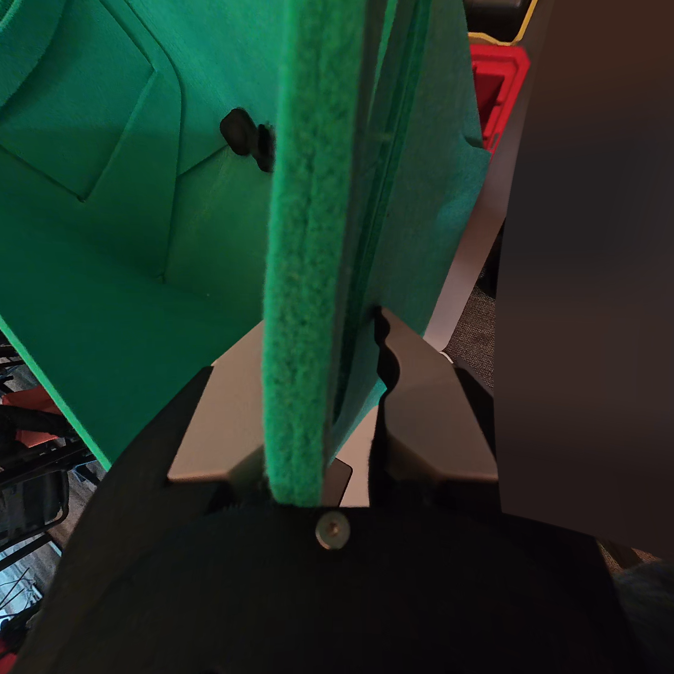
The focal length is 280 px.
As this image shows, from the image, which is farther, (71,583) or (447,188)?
(447,188)

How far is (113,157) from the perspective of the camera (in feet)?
1.080

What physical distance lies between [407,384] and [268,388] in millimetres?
47

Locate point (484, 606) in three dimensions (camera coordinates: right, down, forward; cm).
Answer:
(2.2, 4.0, 4.2)

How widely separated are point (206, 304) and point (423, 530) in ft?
1.332

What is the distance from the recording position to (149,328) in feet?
0.795

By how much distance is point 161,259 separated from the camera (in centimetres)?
42.4

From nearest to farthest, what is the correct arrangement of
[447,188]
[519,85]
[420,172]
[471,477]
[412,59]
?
[471,477], [412,59], [420,172], [447,188], [519,85]

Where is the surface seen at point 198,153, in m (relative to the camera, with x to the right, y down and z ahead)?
(-0.203, -0.269, 0.414)

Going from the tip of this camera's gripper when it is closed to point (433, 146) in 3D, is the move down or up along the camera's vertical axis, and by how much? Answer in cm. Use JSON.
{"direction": "up", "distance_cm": 8.2}

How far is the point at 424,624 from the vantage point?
4.0 cm

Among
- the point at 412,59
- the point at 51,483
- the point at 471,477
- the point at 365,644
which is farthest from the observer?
the point at 51,483

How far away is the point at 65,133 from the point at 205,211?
0.167m

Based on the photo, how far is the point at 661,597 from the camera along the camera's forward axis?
0.198 m

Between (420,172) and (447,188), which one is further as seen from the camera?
(447,188)

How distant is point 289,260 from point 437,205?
0.162 metres

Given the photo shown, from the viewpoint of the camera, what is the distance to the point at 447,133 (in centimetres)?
15.5

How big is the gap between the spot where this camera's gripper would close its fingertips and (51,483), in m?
2.682

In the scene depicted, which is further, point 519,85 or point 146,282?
point 146,282

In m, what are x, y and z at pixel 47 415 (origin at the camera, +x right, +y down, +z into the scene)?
(-2.194, 0.598, 2.146)

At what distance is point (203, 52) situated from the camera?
346 millimetres

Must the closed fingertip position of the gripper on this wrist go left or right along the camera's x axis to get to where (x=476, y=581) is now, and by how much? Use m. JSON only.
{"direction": "right", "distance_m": 0.022}

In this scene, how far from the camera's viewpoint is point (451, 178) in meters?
0.186

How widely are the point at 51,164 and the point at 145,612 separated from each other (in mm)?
412

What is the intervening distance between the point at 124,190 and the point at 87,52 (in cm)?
12.3

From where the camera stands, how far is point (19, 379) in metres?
2.636

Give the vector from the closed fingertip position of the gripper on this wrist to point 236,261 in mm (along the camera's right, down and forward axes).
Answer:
(-151, -97, 271)
